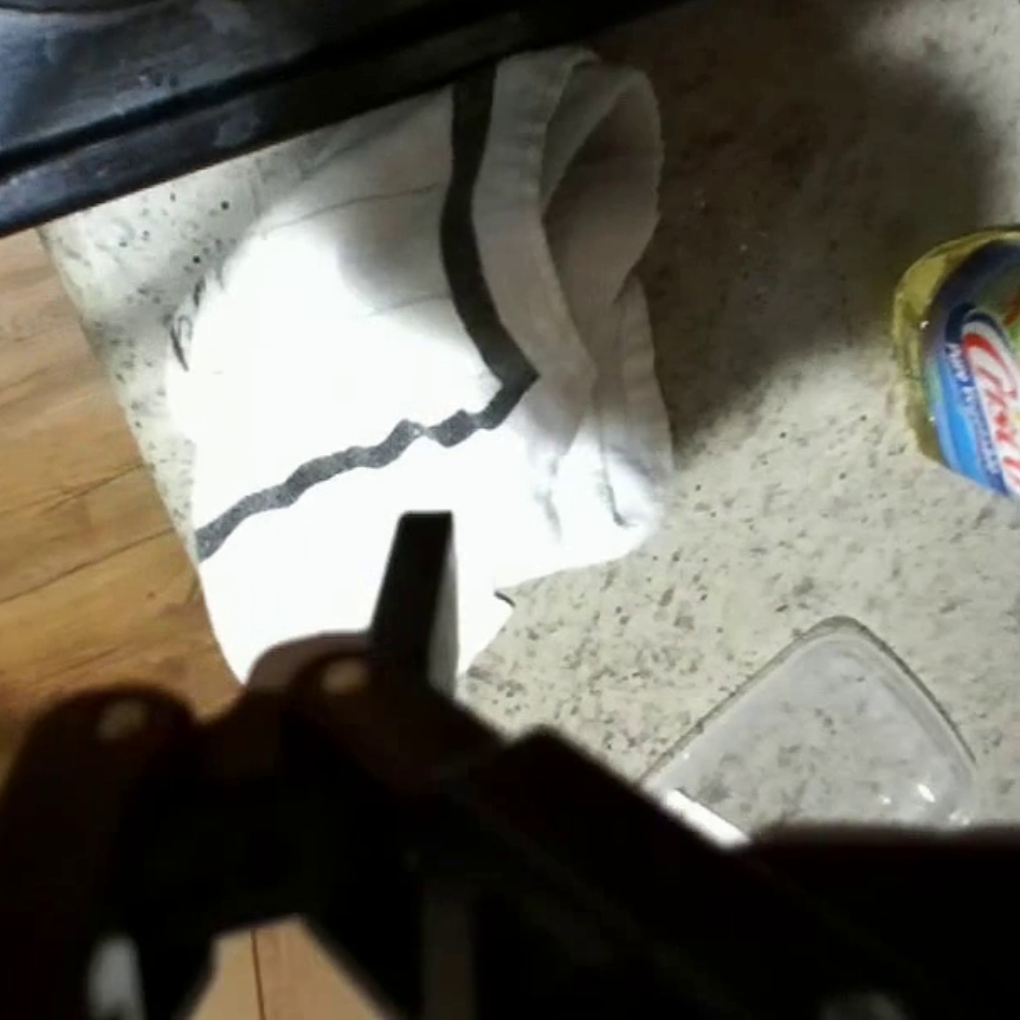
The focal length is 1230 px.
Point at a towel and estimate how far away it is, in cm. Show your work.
Location: (415, 375)
Edges: (174, 374), (652, 352)
Size in the image = sqrt((652 - 174)^2 + (374 - 352)^2) = 479 px
Real size: about 18.3 cm
Distance = focal length * real size / size in the image = 1230 * 18.3 / 479 = 47.0 cm
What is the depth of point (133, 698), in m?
0.108
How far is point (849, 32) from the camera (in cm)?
49.4
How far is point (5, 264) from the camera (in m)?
1.284
